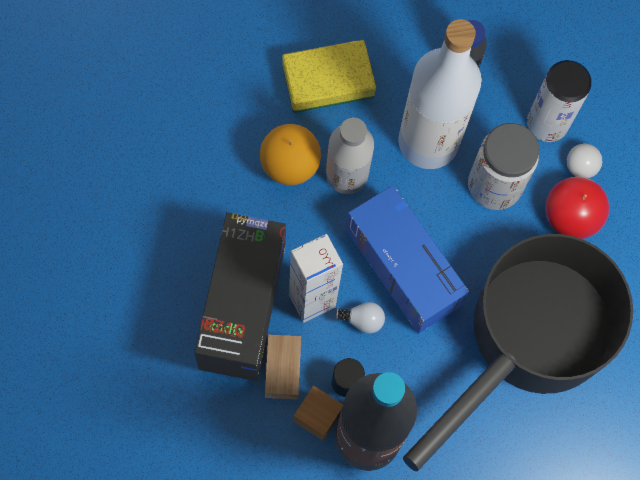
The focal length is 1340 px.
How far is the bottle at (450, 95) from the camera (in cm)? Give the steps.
Actual span: about 7.3 cm
Edges: (410, 85), (474, 101)
Span in pixels = sqrt((474 - 410)^2 + (101 - 85)^2) = 66 px
Distance = focal length * actual span / span in pixels = 1340 * 7.3 / 66 = 148.2 cm
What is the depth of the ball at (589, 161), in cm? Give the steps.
Actual span: about 4.1 cm
Edges: (567, 161), (601, 161)
Span in pixels = 601 - 567 = 34 px
Distance = focal length * actual span / span in pixels = 1340 * 4.1 / 34 = 161.6 cm
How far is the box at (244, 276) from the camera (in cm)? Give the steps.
Actual span: about 18.3 cm
Edges: (224, 374), (257, 218)
Span in pixels = sqrt((257 - 224)^2 + (374 - 218)^2) = 159 px
Distance = focal length * actual span / span in pixels = 1340 * 18.3 / 159 = 154.2 cm
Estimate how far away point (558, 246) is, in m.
1.57
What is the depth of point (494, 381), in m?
1.48
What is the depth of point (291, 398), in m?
1.56
